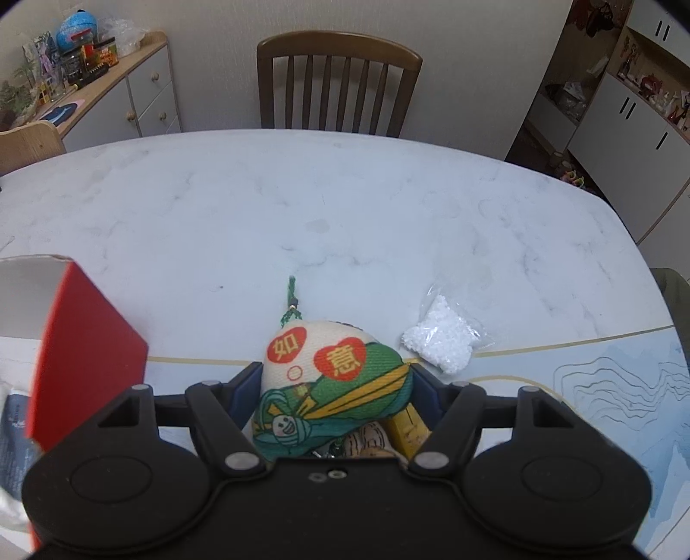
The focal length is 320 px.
**Range to the wooden chair located at x=340, y=45 (centimeters)?**
61.9 centimetres

**Range to the marble counter located at x=302, y=224 (centimeters)?**
26.1 centimetres

**Range to the red cardboard box located at x=82, y=358 (centimeters)?**
11.7 centimetres

